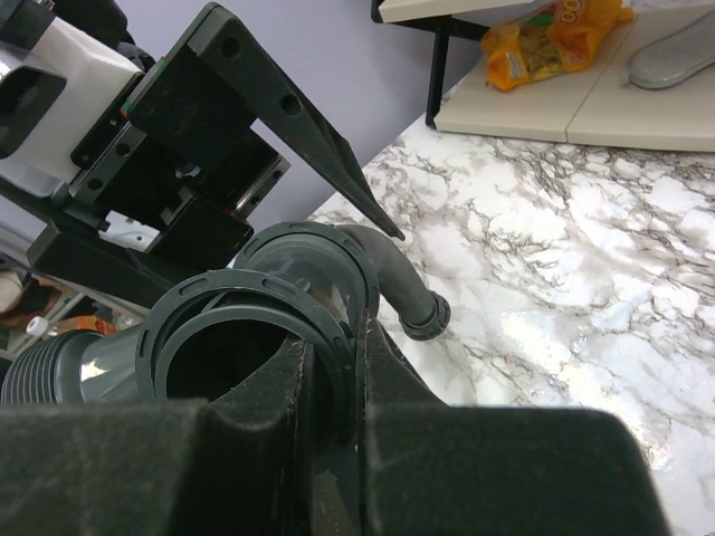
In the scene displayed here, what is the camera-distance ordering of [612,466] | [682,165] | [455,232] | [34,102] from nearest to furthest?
[612,466] < [34,102] < [682,165] < [455,232]

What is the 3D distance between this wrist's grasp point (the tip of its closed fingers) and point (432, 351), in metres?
0.423

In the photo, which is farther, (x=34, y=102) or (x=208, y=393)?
(x=34, y=102)

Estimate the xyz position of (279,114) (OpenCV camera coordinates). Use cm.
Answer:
(-3.5, -6.8, 19.0)

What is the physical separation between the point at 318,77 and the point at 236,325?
682 mm

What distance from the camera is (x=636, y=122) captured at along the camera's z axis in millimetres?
539

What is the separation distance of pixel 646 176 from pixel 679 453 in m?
0.319

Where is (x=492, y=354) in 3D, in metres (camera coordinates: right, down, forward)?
(0.153, 0.098, 0.510)

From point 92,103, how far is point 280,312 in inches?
5.08

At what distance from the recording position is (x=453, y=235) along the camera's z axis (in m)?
0.635

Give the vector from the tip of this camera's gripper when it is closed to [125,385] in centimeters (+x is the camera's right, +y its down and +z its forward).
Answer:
(-7.7, 2.1, 0.4)

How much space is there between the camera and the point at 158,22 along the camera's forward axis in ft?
1.918

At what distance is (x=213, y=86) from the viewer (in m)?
0.189

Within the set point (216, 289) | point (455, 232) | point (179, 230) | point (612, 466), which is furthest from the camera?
point (455, 232)

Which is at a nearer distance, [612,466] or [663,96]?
[612,466]

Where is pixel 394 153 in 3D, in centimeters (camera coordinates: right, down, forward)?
(6.3, -21.4, 80.2)

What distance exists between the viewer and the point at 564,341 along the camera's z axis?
1.562 feet

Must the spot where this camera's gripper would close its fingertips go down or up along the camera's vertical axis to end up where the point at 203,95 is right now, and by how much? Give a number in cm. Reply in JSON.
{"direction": "up", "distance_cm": 9.5}

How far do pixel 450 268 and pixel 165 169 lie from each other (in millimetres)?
452

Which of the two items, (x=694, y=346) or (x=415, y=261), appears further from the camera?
(x=415, y=261)

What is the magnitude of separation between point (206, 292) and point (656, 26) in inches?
29.51

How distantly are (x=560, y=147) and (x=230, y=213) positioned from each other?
1.752ft

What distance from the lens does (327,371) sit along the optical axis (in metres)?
0.123

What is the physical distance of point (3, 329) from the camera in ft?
7.358

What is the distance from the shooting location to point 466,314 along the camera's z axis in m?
0.555

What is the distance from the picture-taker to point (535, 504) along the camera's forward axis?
0.098ft

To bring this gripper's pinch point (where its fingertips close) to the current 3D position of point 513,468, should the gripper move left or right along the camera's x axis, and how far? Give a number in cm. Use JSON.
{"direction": "right", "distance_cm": 1.7}
